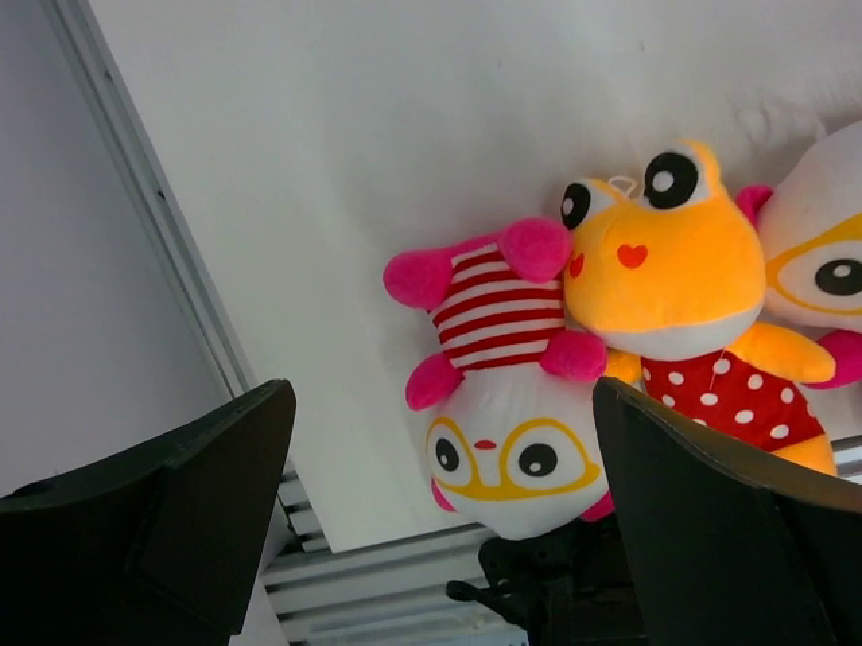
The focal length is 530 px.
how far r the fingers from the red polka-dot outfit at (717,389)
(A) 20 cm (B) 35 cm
(A)

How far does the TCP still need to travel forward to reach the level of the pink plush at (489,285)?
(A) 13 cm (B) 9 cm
(A)

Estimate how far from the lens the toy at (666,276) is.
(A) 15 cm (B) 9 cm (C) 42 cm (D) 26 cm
(D)

